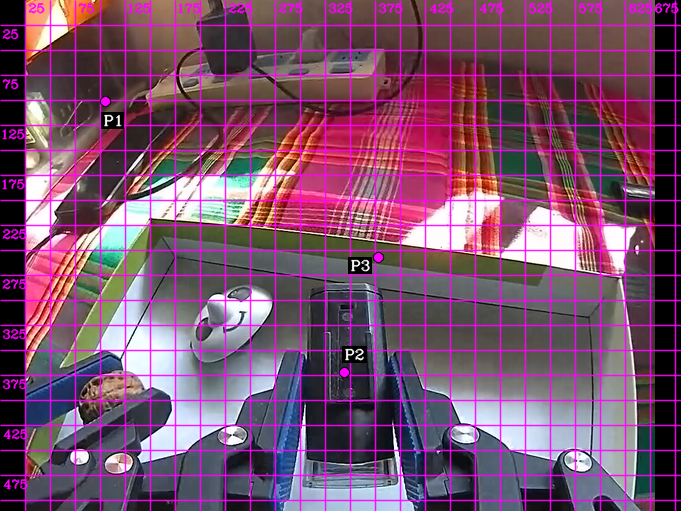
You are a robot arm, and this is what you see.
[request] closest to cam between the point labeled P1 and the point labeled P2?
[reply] the point labeled P2
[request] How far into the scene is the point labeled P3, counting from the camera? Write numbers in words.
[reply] seventeen centimetres
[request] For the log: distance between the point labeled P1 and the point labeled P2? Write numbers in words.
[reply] fifty-three centimetres
